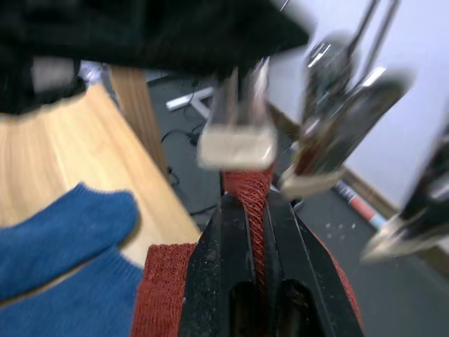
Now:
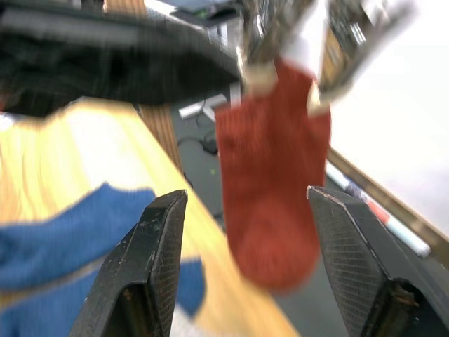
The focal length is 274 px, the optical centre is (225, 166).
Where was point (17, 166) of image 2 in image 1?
out of view
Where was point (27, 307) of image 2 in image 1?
out of view
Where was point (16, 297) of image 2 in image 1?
out of view
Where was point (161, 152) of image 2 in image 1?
[141, 151]
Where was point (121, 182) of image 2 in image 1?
[98, 184]
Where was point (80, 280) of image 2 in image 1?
[49, 292]
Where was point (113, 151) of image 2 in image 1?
[90, 149]
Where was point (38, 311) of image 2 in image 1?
out of view
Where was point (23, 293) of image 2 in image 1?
out of view
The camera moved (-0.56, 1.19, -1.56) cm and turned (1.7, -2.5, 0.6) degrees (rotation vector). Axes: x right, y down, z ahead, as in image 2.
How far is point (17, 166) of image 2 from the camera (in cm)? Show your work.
In image 1: out of view, so can't triangulate
Estimated depth ≈ 41.3 cm
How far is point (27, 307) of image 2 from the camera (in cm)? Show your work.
In image 1: out of view, so can't triangulate
Estimated depth ≈ 23.3 cm
